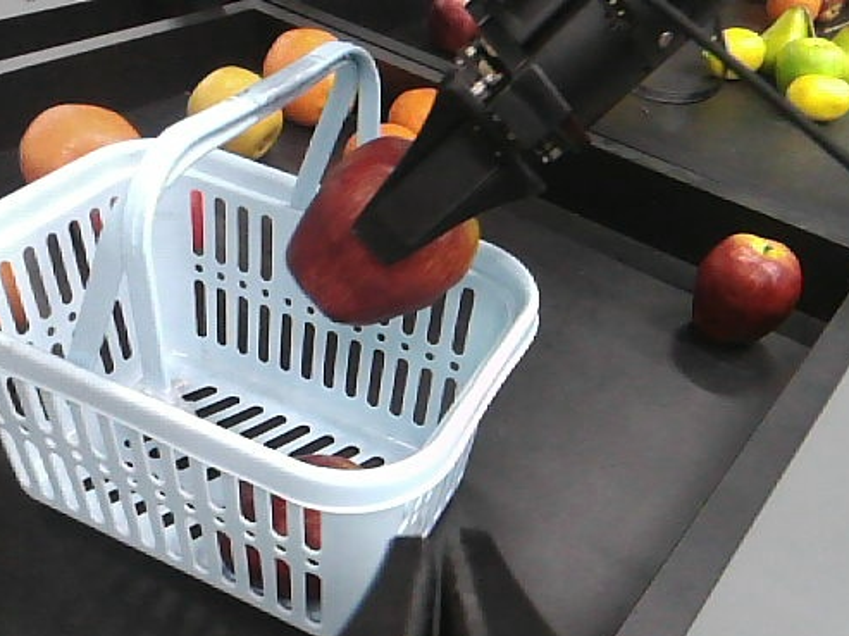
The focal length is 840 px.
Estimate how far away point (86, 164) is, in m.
0.462
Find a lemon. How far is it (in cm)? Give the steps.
Location: (825, 99)
Opposite edges: (803, 76), (842, 115)
Apparent span = sqrt((842 - 803)^2 + (115 - 76)^2) = 55 px
Physical span: about 6.6 cm
Depth = focal length * physical span / apparent span = 840 * 6.6 / 55 = 100.8 cm
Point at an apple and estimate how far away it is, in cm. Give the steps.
Location: (748, 285)
Opposite edges: (741, 341), (754, 235)
Apparent span = sqrt((754 - 741)^2 + (341 - 235)^2) = 107 px
Physical span: about 8.0 cm
Depth = focal length * physical span / apparent span = 840 * 8.0 / 107 = 62.8 cm
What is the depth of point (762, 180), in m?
0.900
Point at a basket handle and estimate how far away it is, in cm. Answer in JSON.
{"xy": [124, 250], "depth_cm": 30.1}
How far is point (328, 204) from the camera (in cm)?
35.5
